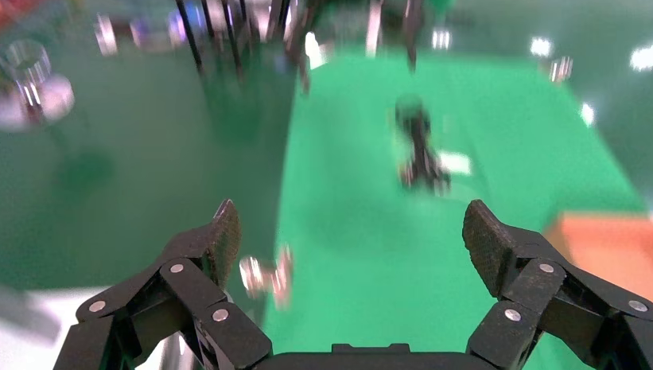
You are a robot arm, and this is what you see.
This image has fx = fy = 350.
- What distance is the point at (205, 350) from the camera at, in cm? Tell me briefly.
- The point at (205, 350) sits 8.2 cm from the camera.
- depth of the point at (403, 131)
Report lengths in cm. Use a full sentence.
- The point at (403, 131) appears at a camera distance of 63.3 cm.
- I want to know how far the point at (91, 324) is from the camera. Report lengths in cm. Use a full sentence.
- The picture puts the point at (91, 324) at a depth of 7.9 cm.
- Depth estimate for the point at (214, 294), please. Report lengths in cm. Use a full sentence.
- The point at (214, 294) appears at a camera distance of 8.7 cm.
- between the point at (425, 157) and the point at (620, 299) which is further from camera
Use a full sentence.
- Depth comparison of the point at (425, 157) and the point at (620, 299): the farther is the point at (425, 157).
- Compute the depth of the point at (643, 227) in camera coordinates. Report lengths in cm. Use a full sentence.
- The point at (643, 227) has a depth from the camera of 49.5 cm.
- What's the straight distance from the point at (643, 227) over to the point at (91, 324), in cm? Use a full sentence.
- The 3D distance between the point at (643, 227) and the point at (91, 324) comes to 66.2 cm.
